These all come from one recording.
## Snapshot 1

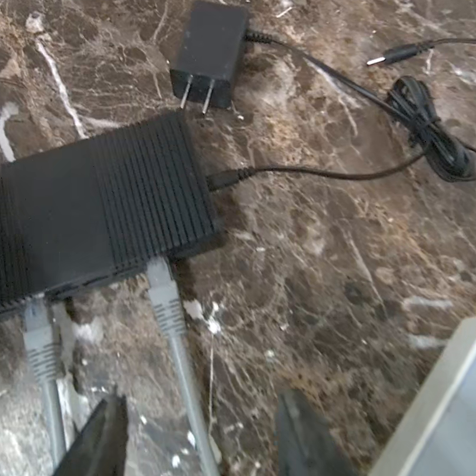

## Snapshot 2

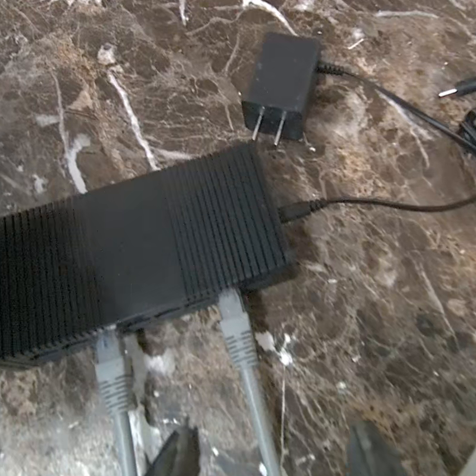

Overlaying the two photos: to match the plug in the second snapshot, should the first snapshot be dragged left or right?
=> Right.
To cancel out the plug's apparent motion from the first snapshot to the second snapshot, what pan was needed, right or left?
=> Right.
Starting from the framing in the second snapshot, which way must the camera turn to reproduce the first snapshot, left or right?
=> Right.
